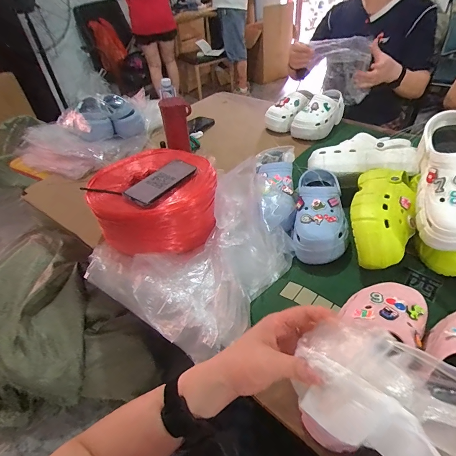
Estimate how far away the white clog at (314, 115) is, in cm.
103.3
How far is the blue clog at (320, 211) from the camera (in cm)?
66.7
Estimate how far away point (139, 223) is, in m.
0.628
